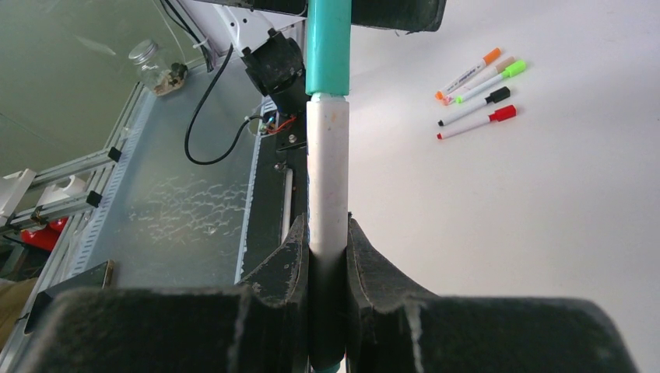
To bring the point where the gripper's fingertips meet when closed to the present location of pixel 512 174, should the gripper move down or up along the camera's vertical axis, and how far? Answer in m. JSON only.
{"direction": "up", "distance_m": 0.032}

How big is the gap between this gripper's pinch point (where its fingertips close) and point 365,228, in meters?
0.293

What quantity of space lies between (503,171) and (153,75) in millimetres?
816

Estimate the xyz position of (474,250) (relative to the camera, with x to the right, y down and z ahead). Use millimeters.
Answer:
(157, 71, 372)

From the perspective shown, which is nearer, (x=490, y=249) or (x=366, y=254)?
(x=366, y=254)

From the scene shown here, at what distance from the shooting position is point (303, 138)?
0.561 meters

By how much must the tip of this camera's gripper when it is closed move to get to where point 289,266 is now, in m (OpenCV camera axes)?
(-0.010, 0.005, -0.058)

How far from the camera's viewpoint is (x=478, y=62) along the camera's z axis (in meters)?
0.521

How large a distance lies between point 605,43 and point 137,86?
1054 millimetres

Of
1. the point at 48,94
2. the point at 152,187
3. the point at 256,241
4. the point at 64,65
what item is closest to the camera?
the point at 256,241

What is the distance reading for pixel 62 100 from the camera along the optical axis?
1161 mm

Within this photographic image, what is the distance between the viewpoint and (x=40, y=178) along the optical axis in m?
0.818

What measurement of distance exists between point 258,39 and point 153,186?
1.201 ft

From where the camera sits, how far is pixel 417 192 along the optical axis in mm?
438

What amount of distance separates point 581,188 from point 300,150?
38.7cm

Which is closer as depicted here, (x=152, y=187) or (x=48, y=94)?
(x=152, y=187)

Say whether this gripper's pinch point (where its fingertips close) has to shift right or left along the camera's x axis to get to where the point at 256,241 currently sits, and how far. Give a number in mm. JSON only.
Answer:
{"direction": "left", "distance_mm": 109}

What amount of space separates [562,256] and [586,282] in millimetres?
30

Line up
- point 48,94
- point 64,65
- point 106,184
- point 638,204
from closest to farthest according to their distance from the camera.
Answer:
point 638,204 → point 106,184 → point 64,65 → point 48,94

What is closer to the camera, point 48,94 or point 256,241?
point 256,241

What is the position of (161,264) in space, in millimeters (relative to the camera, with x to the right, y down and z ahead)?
(-273, 124, 531)

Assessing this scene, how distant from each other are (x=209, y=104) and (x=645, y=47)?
74.6 cm

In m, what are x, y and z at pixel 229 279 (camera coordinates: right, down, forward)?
(-0.143, 0.129, 0.467)

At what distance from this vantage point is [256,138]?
617mm

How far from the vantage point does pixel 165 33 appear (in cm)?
87.8

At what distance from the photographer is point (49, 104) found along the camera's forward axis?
1180 millimetres

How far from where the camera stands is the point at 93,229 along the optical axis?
651mm
